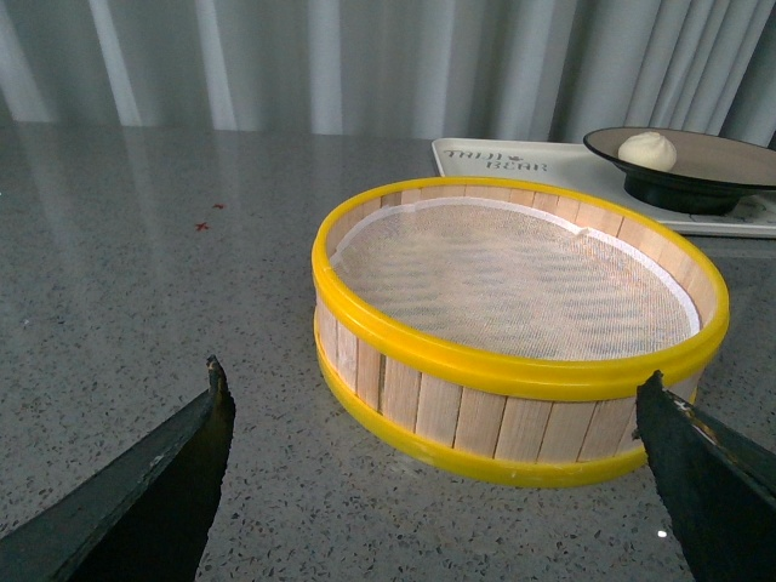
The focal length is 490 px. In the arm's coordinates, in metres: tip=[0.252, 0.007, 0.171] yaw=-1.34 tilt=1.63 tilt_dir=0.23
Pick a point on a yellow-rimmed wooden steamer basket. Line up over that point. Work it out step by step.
Yellow-rimmed wooden steamer basket: at (511, 418)
Going straight down, the gripper lands: below the picture
Gap right in the picture: about 0.043 m
Gap up in the picture: about 0.068 m
Picture right, in the arm's axes = (cos(yaw), sin(yaw)) = (cos(-1.34), sin(-1.34)) = (0.229, -0.973)
Picture up, in the arm's axes = (-sin(yaw), cos(yaw)) = (0.973, 0.229)
Move = gap right * picture right + gap up * picture up = 0.043 * (0.229, -0.973) + 0.068 * (0.973, 0.229) = (0.076, -0.026) m
New position = tip + move = (0.252, 0.007) + (0.076, -0.026) = (0.328, -0.019) m
Length of the move = sqrt(0.076^2 + (-0.026)^2) = 0.080 m
Already lined up (within 0.02 m)? 0.080 >= 0.02, so no
